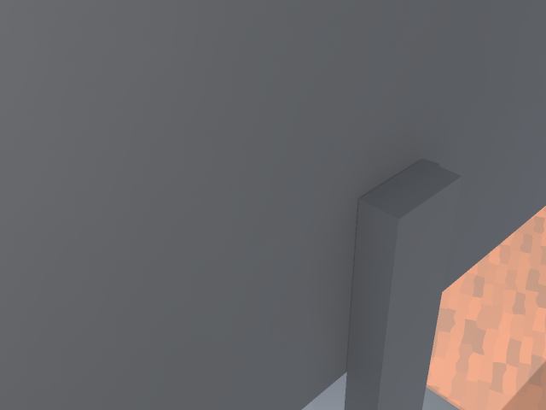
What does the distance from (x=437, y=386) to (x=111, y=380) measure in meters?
0.401

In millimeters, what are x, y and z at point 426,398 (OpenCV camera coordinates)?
(131, 164, 575)

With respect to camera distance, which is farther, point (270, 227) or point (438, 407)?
point (438, 407)

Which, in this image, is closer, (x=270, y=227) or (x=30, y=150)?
(x=30, y=150)

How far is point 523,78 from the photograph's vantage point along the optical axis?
43.0cm

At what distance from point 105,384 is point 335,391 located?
0.349m

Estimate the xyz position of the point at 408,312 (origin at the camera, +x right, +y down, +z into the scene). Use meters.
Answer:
(0.076, 0.060, 0.383)

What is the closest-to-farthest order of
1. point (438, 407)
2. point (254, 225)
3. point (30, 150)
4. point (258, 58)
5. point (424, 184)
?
point (30, 150)
point (258, 58)
point (254, 225)
point (424, 184)
point (438, 407)

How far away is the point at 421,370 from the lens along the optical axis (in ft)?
1.431

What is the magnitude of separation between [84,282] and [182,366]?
7.9 centimetres

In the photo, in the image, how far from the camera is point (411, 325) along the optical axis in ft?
1.293

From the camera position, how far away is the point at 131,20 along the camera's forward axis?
0.683 ft

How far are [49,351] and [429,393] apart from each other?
416mm

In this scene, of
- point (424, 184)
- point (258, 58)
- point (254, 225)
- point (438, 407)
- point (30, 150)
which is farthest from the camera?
point (438, 407)

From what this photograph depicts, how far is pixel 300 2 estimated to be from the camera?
258mm

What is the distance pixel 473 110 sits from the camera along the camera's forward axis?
1.308 ft

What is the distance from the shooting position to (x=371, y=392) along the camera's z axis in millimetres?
406

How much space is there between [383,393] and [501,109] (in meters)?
0.190

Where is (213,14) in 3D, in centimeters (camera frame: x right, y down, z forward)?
(-2.0, -6.5, 23.0)

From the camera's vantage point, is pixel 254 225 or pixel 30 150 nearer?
pixel 30 150

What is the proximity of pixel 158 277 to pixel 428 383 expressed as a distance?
1.329 ft

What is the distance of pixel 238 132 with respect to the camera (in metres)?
0.262

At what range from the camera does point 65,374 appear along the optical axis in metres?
0.249
